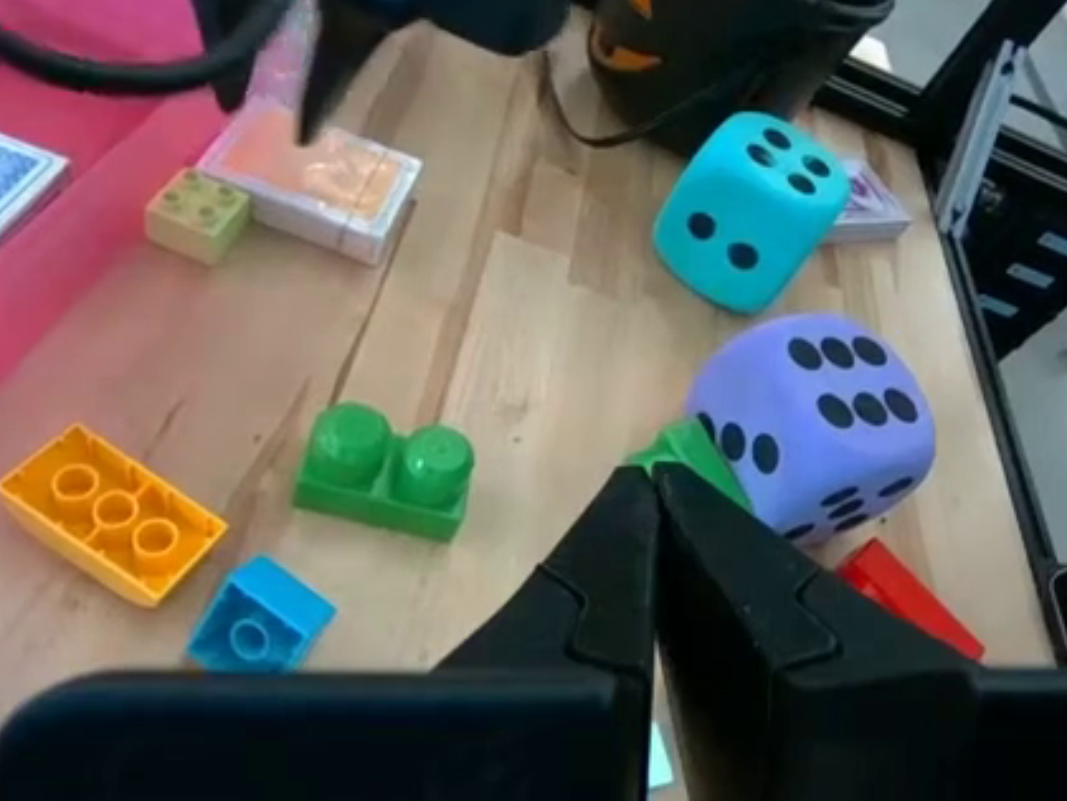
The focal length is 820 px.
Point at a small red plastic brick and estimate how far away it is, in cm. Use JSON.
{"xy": [870, 561], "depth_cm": 35.3}
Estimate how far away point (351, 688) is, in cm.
3.5
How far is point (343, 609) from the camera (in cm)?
29.3
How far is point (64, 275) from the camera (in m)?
0.32
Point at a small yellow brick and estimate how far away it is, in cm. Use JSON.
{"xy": [201, 206], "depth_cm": 35.5}
